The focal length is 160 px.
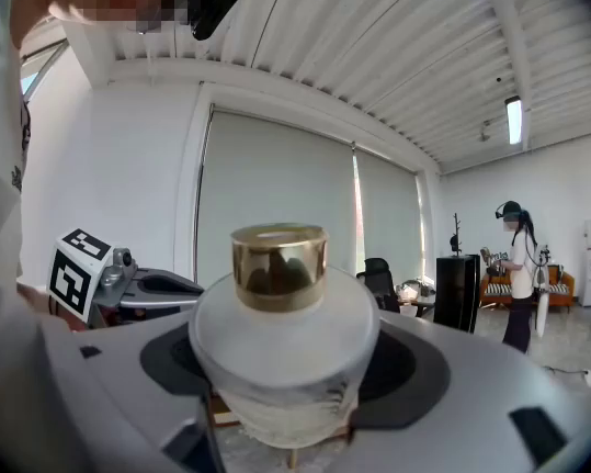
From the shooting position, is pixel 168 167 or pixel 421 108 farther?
pixel 421 108

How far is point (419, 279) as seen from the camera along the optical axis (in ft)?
8.91

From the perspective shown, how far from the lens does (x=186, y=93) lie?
1.03 metres

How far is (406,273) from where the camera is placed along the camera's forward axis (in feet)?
8.16

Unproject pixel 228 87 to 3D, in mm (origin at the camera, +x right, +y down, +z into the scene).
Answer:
(-633, -1428, 1174)

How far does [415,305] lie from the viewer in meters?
1.50

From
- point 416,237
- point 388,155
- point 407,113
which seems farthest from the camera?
point 416,237

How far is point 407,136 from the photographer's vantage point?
2229 millimetres

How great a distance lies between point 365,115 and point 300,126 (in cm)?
98.0

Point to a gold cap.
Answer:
(280,263)

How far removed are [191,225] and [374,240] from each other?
2102 millimetres

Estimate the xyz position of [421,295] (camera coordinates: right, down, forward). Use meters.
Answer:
(2.101, 1.007, 2.349)

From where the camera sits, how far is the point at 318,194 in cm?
178.1

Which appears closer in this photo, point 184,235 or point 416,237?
point 184,235

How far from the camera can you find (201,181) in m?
1.25

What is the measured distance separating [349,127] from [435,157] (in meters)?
2.53

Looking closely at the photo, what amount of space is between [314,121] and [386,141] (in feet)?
3.97

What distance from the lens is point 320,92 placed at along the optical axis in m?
1.53
